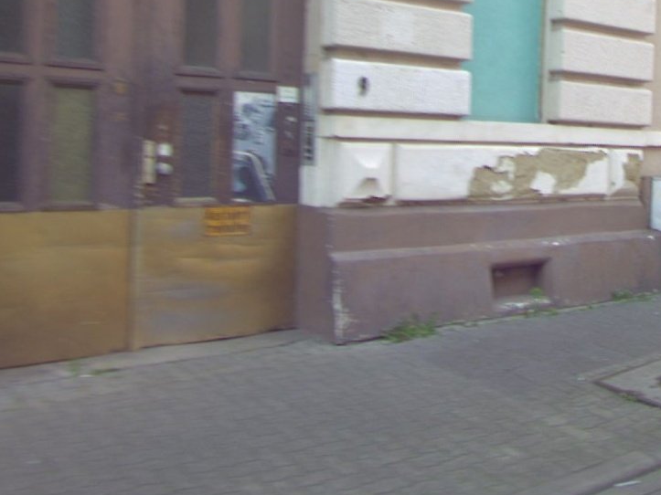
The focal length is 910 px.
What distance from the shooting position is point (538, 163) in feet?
23.5

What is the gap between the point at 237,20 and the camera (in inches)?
236

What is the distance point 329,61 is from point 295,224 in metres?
1.11

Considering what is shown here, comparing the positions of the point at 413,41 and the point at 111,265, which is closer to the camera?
the point at 111,265

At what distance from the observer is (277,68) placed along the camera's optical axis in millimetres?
6188

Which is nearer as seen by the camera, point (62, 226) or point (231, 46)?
point (62, 226)

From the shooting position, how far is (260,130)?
620 cm

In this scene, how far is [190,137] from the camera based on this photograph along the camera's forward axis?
5.97 m

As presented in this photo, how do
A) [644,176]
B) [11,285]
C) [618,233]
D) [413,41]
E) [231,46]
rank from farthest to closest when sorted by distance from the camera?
[644,176]
[618,233]
[413,41]
[231,46]
[11,285]

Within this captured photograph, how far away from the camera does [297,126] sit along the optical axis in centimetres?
632

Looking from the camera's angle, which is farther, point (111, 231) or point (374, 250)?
point (374, 250)

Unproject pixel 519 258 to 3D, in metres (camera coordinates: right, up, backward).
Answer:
(1.49, -0.09, -7.02)

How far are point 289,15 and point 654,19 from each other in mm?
3621

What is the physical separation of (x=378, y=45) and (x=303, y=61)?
530 millimetres

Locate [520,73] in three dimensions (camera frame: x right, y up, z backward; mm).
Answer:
(1583, 1392, -7351)

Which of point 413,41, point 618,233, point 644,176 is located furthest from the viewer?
point 644,176

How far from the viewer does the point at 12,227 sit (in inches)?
212

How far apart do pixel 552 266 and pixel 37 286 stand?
3853 millimetres

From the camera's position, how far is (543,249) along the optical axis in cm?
716

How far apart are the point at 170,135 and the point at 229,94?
1.56 feet

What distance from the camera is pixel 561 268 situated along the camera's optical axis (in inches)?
286

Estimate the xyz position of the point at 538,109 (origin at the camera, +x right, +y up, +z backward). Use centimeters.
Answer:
(176, 112, -749)

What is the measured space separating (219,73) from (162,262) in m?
1.21
